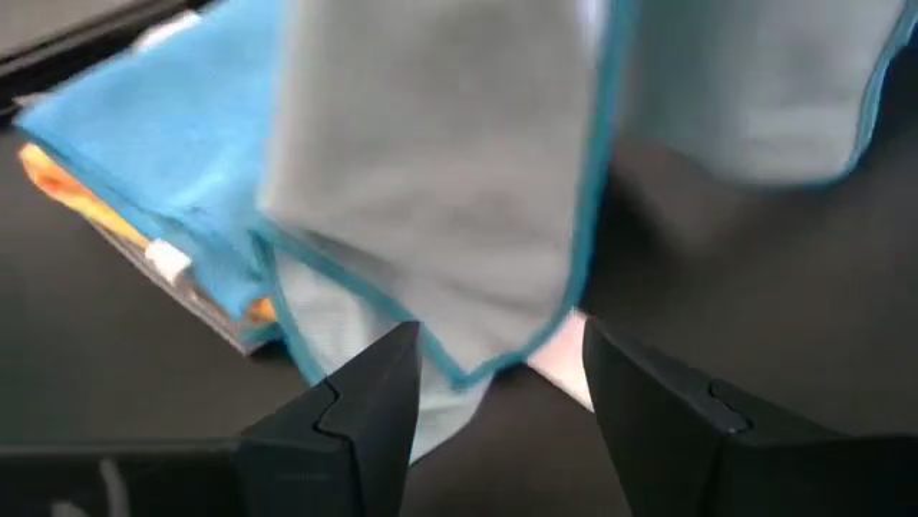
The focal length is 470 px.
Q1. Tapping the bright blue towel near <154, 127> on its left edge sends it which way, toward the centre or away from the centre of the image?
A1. toward the centre

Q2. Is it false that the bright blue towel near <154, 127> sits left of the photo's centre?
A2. no

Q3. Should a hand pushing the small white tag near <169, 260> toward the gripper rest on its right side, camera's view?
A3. no

